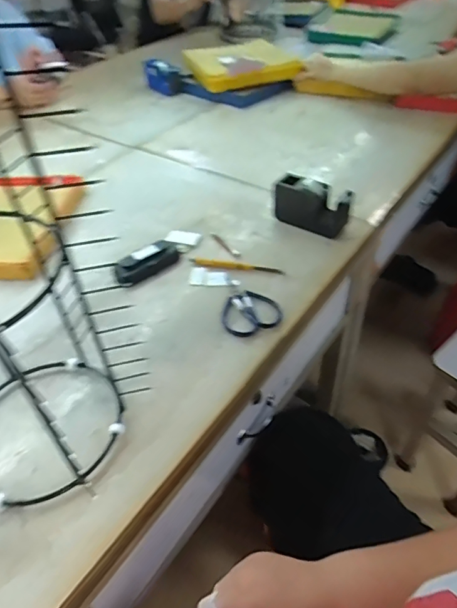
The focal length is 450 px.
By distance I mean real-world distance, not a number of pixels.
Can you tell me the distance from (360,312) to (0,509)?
2.428 ft

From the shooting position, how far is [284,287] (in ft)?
2.236

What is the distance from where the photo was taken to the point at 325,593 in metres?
0.388

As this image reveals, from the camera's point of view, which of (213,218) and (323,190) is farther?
(213,218)

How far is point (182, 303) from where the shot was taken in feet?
2.174

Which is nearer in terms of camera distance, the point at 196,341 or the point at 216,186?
the point at 196,341

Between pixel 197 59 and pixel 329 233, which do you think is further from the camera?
pixel 197 59

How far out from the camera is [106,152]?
3.475 ft

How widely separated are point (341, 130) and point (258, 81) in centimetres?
29.2

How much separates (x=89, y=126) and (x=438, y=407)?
1.308 meters

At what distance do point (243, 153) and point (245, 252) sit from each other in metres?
0.374

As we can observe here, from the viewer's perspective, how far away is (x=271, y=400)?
684mm

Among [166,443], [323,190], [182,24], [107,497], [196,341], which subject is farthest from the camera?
[182,24]

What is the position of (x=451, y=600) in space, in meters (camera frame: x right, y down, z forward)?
(0.147, 0.195, 0.300)

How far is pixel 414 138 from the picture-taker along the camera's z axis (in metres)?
1.136

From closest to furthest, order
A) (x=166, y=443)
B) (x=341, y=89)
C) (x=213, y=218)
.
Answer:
1. (x=166, y=443)
2. (x=213, y=218)
3. (x=341, y=89)

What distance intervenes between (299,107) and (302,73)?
16.6 cm

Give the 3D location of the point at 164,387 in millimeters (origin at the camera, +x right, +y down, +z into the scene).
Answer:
(-78, 102, 559)

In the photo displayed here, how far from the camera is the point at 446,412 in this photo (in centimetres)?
138.4

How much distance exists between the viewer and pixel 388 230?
1.188 m

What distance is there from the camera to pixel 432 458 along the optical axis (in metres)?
1.215

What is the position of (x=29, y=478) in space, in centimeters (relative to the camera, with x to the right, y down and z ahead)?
(-20.6, 18.1, 47.6)

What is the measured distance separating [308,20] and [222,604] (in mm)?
1763
